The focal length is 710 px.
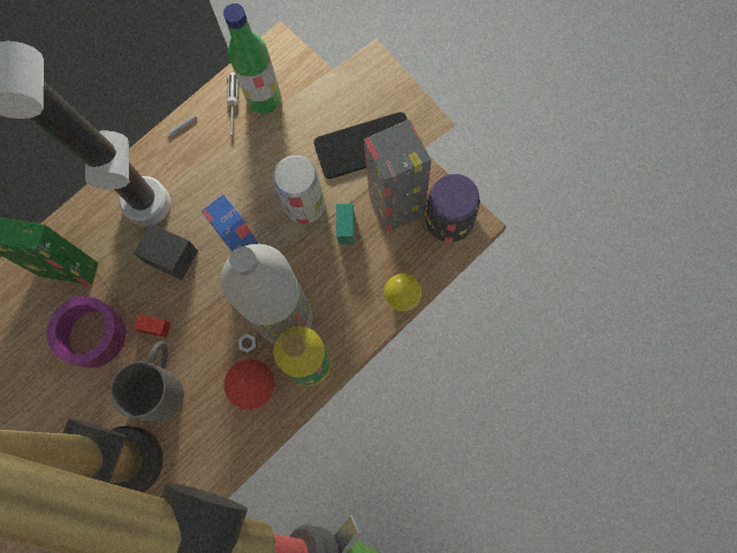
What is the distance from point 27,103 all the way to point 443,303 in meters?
1.390

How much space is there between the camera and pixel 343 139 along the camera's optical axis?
3.830 ft

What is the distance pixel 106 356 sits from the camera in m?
1.066

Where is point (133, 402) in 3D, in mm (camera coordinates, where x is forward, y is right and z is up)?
(1064, -356, -190)

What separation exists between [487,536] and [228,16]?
1.431 m

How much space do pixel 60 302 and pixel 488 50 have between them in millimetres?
1587

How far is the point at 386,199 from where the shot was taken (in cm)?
99.9

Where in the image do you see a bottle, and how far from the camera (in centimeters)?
[265, 290], 84.3 centimeters

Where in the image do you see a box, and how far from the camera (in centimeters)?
[228,224], 93.8 centimeters

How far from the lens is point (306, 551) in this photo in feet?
2.196

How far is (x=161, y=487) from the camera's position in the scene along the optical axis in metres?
1.037

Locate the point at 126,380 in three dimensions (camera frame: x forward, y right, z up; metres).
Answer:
(1.031, -0.355, -0.152)

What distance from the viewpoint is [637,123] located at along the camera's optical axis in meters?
2.131

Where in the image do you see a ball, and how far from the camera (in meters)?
(402, 292), 1.045 meters

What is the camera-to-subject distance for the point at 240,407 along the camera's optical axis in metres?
1.023

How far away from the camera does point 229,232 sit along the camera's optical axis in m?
0.947

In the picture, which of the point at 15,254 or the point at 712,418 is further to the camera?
the point at 712,418

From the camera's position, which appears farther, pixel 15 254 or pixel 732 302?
pixel 732 302

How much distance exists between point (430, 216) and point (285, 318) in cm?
28.0

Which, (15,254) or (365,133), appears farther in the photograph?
(365,133)
